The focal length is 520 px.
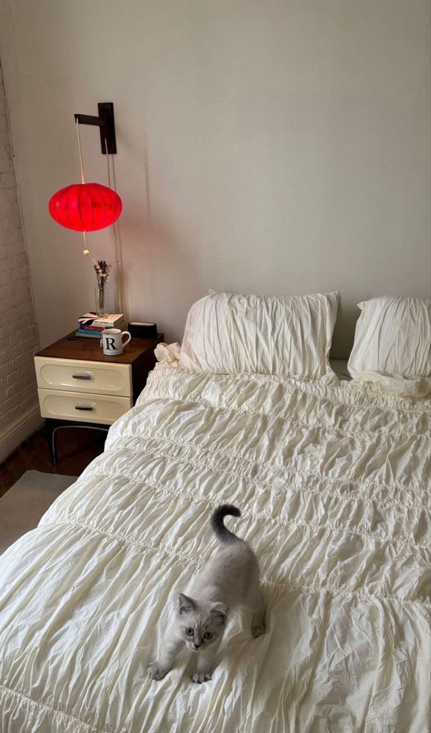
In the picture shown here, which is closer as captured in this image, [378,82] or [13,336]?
[378,82]

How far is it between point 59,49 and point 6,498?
206cm

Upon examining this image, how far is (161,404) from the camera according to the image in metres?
1.95

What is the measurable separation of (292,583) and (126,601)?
360mm

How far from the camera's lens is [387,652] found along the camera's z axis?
0.98 metres

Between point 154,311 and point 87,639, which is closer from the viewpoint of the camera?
point 87,639

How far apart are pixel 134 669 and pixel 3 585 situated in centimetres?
37

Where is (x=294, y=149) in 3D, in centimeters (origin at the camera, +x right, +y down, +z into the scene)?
(35, -95, 228)

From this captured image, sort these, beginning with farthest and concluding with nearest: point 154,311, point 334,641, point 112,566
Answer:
1. point 154,311
2. point 112,566
3. point 334,641

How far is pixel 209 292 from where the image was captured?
8.23 feet

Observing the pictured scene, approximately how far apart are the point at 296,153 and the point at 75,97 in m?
1.07

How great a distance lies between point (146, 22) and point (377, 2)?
0.96 meters

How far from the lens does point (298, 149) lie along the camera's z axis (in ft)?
7.47

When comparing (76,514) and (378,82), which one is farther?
(378,82)

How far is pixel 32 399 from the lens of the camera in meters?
2.90

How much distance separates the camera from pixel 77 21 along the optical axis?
2.32 metres

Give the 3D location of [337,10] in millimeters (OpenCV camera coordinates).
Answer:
(488, -1421, 2070)

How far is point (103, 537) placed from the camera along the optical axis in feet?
4.20

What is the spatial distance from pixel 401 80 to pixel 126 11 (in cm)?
121

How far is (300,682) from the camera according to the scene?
93cm

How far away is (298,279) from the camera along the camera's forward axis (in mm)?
2467

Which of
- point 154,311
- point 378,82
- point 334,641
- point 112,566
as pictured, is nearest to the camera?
point 334,641

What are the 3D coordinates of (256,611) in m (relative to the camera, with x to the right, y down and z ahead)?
(0.08, 0.49, 1.04)
